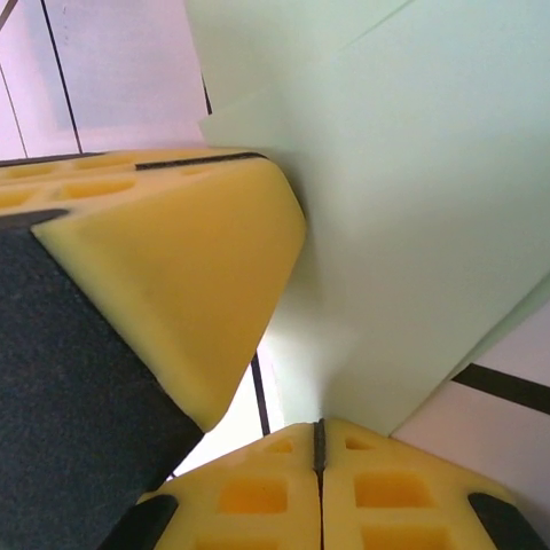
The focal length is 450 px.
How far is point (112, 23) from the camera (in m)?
0.12
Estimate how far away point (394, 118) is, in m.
0.06
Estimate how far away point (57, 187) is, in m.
0.07
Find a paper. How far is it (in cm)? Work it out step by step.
Pixel: (465, 142)
Edge pixels: (378, 28), (526, 293)
Size in pixels = sqrt((526 - 378)**2 + (293 - 28)**2) = 304 px
Real size ~ 3.9 cm
Distance from the camera = focal length * real size / size in pixels = 450 * 3.9 / 304 = 5.8 cm
